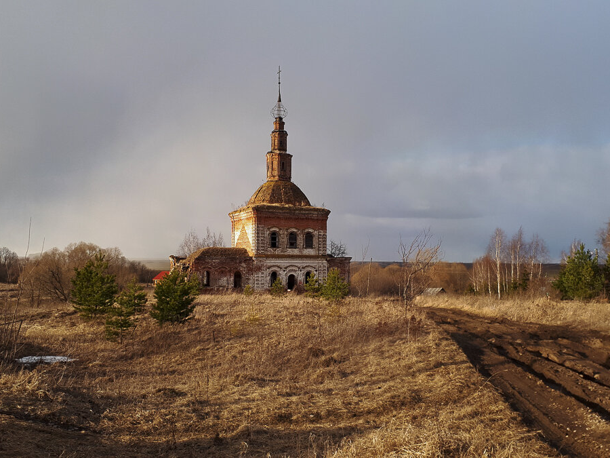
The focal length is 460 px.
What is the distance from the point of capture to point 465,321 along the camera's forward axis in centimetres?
2180

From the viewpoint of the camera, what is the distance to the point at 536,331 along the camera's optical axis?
61.3 feet

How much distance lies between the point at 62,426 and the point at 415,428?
5.25m

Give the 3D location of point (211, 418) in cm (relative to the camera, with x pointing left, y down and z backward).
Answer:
(156, 316, -761)

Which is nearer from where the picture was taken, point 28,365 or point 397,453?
point 397,453

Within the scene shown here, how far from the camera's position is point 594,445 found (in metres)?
6.54

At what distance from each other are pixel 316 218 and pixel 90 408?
2419 cm

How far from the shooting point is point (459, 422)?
717 cm

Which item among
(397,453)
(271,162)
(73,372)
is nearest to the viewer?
(397,453)

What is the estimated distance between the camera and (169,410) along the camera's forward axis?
7.89 m

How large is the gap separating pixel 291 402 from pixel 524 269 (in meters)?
39.4

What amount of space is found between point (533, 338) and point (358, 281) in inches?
1286

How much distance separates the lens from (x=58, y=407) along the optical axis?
7495 millimetres

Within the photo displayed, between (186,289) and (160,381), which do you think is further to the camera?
(186,289)

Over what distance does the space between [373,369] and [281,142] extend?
2404cm

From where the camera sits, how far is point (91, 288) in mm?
16702

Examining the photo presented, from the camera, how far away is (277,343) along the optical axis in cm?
1419

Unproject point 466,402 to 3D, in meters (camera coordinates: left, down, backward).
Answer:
(-2.91, 3.12, -8.37)

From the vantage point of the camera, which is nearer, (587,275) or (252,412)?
(252,412)

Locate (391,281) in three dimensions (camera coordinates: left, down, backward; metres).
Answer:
(-9.42, 5.80, -50.57)

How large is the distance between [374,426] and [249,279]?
2274 centimetres

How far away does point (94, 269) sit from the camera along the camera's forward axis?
17.9m

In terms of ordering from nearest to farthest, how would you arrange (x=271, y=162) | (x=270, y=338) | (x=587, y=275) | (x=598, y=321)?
(x=270, y=338), (x=598, y=321), (x=587, y=275), (x=271, y=162)
